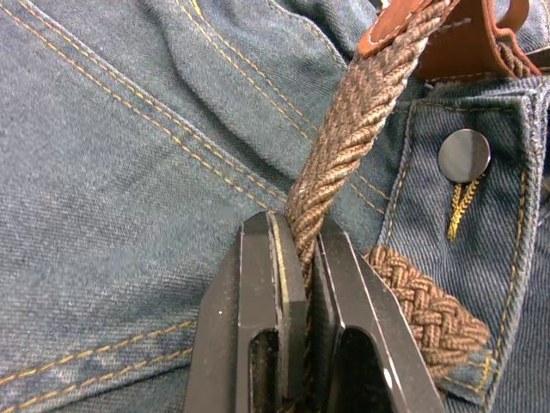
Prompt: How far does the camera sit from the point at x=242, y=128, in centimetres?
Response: The range from the camera to the point at x=242, y=128 is 11.2 centimetres.

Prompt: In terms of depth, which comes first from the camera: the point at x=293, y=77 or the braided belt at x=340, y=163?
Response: Out of the point at x=293, y=77 and the braided belt at x=340, y=163, closest to the camera is the braided belt at x=340, y=163.

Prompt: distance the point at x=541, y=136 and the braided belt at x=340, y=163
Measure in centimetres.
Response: The 3D distance between the point at x=541, y=136 and the braided belt at x=340, y=163 comes to 6.1 centimetres.

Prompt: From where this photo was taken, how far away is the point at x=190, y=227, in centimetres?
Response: From the lens, the point at x=190, y=227 is about 10.0 centimetres away.

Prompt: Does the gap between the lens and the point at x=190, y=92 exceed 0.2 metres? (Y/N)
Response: N

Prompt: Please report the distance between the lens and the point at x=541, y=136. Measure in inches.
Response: From the viewpoint of this photo, the point at x=541, y=136 is 3.5 inches away.

